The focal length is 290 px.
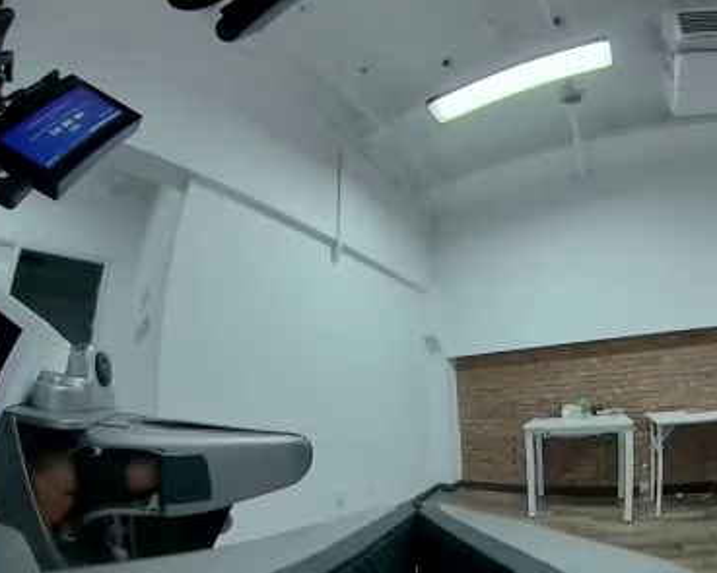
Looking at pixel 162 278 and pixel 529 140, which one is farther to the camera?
pixel 529 140

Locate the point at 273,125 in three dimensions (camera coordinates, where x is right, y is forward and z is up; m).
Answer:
(-0.618, 2.073, 1.144)

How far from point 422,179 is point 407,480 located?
3042mm

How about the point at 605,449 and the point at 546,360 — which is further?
the point at 546,360

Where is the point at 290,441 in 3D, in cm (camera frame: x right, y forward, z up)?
(-3.7, 13.5, -7.6)

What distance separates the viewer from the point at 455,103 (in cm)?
183.8

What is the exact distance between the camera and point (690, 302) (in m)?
1.473

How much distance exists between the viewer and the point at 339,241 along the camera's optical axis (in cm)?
225.4

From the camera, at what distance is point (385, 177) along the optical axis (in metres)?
2.963

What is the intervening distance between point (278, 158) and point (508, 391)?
273.1 cm

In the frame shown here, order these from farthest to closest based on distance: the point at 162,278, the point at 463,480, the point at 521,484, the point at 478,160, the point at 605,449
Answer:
the point at 478,160, the point at 463,480, the point at 521,484, the point at 605,449, the point at 162,278

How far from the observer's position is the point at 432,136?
8.669ft

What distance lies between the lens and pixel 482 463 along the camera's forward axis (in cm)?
233.4

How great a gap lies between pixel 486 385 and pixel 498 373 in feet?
0.561

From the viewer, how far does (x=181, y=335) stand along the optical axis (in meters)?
1.335

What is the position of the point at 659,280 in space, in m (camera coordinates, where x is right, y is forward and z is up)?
(2.442, 1.704, 0.218)

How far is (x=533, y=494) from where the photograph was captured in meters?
1.536

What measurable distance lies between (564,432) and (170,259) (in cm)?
259.5

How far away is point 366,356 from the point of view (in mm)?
2170

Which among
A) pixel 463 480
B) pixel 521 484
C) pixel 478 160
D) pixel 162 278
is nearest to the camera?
pixel 162 278

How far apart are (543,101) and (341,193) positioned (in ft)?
5.968

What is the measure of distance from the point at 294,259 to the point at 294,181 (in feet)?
1.877

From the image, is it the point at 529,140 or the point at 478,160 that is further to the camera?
the point at 478,160
